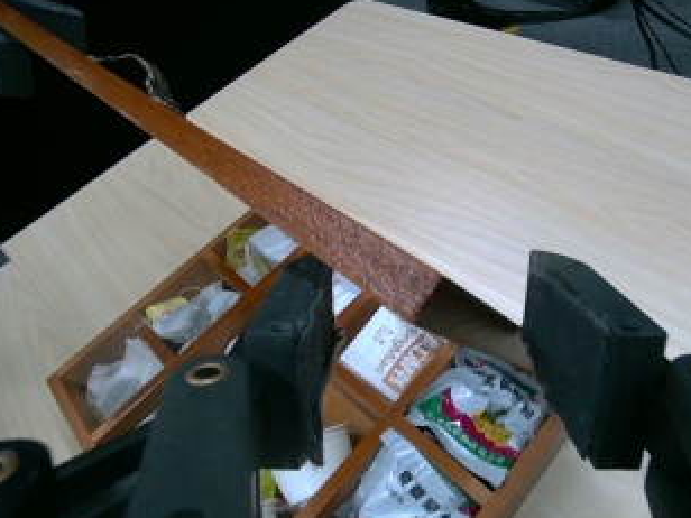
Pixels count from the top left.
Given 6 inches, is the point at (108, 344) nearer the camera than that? No.
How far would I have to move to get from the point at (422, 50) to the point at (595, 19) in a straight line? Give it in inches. Approximately 52.2 inches.
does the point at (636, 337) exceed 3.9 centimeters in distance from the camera Yes.
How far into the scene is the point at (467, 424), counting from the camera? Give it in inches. The depth is 9.2 inches.
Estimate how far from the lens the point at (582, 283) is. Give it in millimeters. Looks like 78 millimeters.
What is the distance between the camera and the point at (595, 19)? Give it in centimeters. About 150.3 centimeters.
